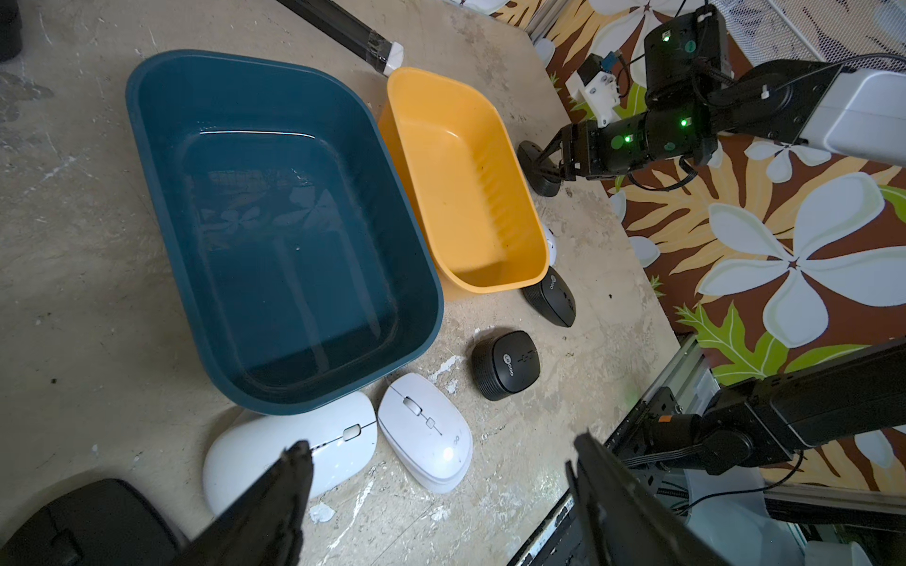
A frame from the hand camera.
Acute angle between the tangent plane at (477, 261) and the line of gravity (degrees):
86 degrees
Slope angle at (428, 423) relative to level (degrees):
12 degrees
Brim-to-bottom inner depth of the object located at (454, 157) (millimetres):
61 millimeters
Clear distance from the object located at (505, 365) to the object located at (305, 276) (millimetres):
74 millimeters
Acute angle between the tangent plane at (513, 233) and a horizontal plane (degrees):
83 degrees
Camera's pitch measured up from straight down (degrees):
39 degrees
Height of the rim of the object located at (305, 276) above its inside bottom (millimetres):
62 millimeters
